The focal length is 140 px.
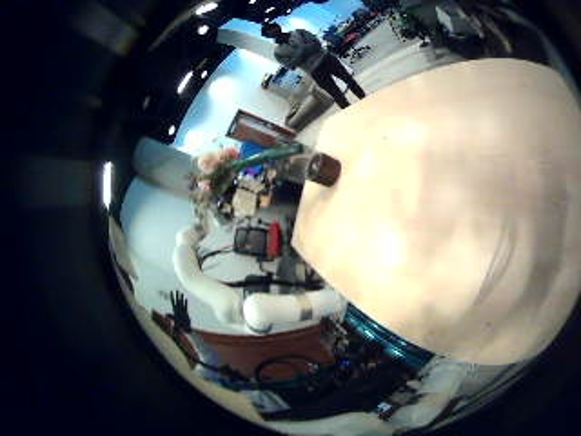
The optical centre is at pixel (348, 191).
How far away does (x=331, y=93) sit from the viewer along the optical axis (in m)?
1.39

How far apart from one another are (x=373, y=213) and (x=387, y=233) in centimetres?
6.8

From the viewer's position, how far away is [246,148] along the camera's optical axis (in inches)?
59.63

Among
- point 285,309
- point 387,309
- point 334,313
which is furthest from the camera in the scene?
point 334,313

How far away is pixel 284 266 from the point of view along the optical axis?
126.6 centimetres

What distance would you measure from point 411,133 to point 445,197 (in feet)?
0.63

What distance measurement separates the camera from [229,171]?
1.305ft

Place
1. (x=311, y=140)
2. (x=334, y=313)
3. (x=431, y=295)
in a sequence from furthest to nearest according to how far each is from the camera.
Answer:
(x=311, y=140), (x=334, y=313), (x=431, y=295)

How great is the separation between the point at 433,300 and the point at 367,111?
613 millimetres

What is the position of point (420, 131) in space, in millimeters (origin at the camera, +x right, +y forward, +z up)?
(184, 306, 155)

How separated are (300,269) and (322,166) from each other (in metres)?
2.04

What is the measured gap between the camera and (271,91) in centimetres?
321.0

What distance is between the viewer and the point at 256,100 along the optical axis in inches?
118.18

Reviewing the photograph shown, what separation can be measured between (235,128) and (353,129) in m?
4.14

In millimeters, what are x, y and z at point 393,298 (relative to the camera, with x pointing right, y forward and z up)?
(101, 249, -241)

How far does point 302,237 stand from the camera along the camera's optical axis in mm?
613

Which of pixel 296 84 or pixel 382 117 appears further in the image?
pixel 296 84

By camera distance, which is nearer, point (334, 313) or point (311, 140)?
point (334, 313)

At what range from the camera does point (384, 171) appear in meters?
0.37

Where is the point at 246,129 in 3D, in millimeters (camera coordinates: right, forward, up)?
(-2876, 3023, 1743)

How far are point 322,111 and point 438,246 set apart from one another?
11.147ft

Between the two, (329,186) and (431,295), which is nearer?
(431,295)

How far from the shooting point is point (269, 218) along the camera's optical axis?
251.2cm
